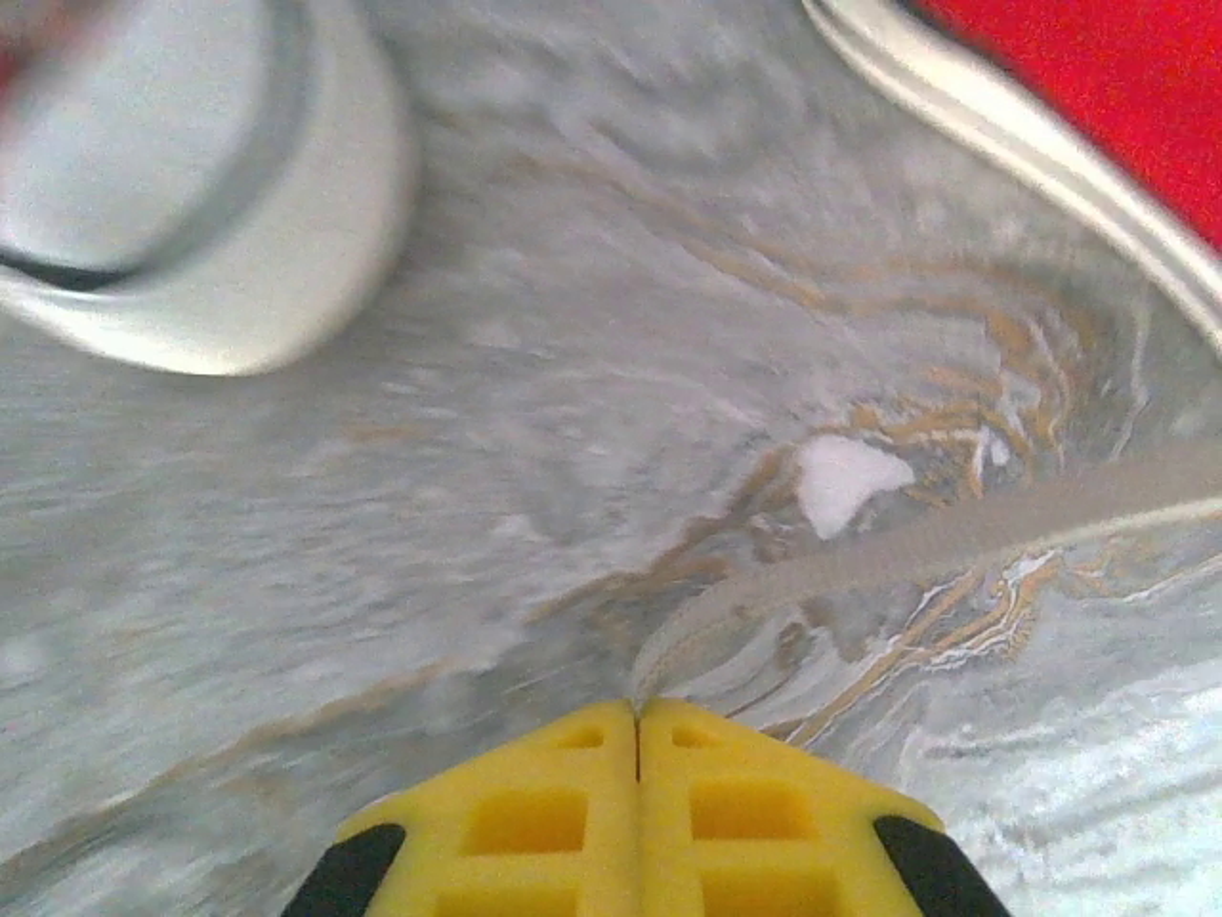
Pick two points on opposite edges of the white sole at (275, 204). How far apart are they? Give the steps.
True span: about 7.0 cm
Edges: (105, 356), (400, 94)
Span in the image = sqrt((400 - 105)^2 + (356 - 94)^2) = 395 px
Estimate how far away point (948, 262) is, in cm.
14.4
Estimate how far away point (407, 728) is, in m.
0.152
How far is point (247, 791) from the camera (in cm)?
15.5
